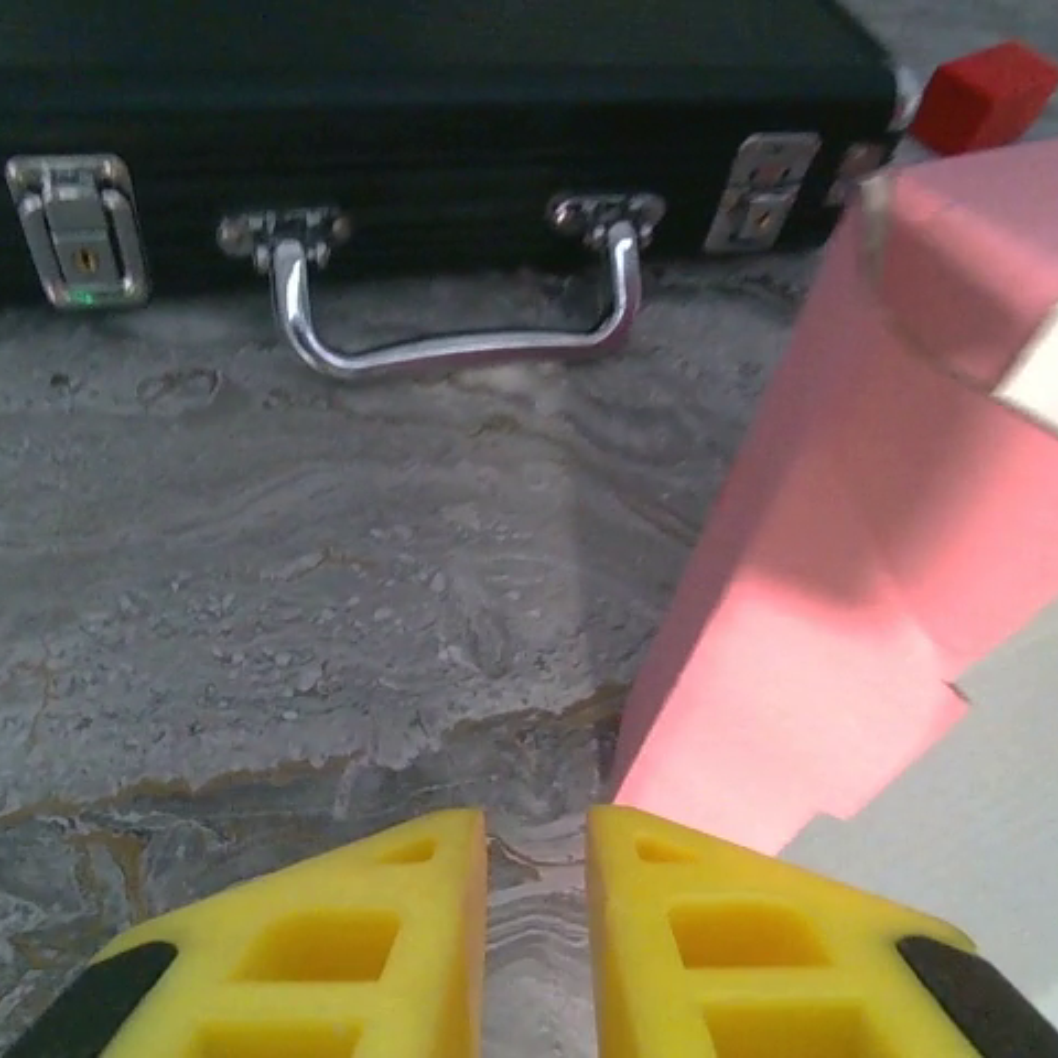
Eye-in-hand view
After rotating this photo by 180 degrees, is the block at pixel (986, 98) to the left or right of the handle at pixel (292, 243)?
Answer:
Left.
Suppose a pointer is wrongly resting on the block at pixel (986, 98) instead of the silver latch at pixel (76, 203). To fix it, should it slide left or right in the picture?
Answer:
Left.
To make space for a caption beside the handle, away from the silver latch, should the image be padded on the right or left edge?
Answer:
Right.
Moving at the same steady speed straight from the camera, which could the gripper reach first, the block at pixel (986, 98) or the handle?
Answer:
The handle.
